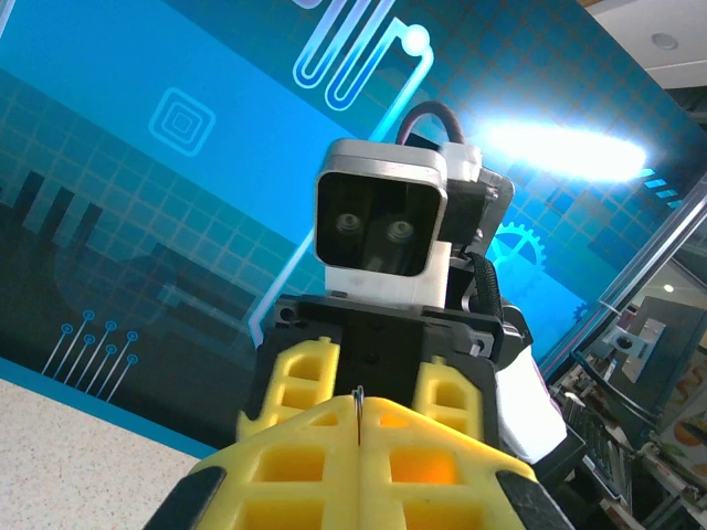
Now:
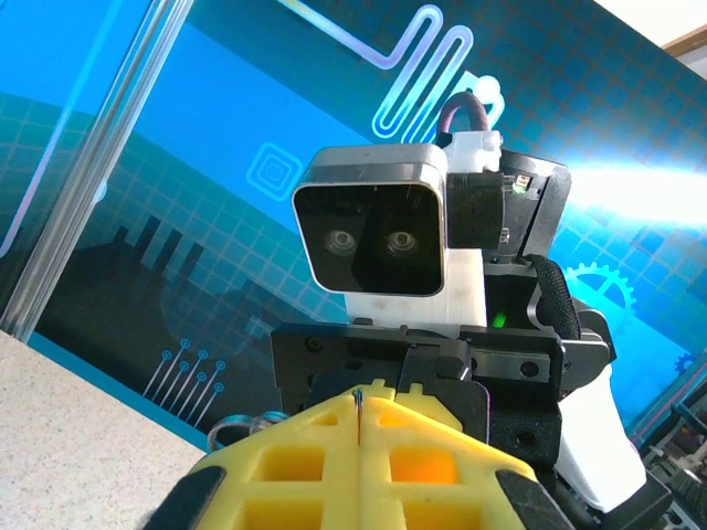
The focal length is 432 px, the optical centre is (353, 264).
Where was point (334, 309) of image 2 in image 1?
[257, 274]
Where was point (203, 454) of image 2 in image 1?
[120, 429]
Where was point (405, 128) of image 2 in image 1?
[330, 78]
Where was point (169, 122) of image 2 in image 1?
[42, 55]
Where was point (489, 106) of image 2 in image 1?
[419, 58]
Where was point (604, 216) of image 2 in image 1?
[523, 177]
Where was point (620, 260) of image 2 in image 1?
[534, 219]
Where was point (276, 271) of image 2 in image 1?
[190, 234]
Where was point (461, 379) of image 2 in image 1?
moved
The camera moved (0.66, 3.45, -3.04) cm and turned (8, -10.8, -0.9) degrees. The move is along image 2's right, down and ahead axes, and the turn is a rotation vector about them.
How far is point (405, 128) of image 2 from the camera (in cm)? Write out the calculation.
In image 1: (330, 78)
Lens distortion: small
With the camera's turn undone = (330, 78) rotated by (-8, 10.8, 0.9) degrees = (413, 145)
Shift in y = 145 − 128 = 17 px
Pixels from centre = 145 − 264 = -119 px
Depth = (focal length × move down − pixels from centre × move ahead) / shift = (432 × 3.45 − (-119) × (-3.04)) / 17 = (1490.4 − 361.76) / 17 = 1128.64 / 17 = 66.4 cm
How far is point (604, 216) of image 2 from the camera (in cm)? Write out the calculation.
In image 1: (523, 177)
Lens distortion: small
With the camera's turn undone = (523, 177) rotated by (-8, 10.8, 0.9) degrees = (623, 237)
Shift in y = 237 − 216 = 21 px
Pixels from centre = 237 − 264 = -27 px
Depth = (focal length × move down − pixels from centre × move ahead) / shift = (432 × 3.45 − (-27) × (-3.04)) / 21 = (1490.4 − 82.08) / 21 = 1408.32 / 21 = 67.1 cm
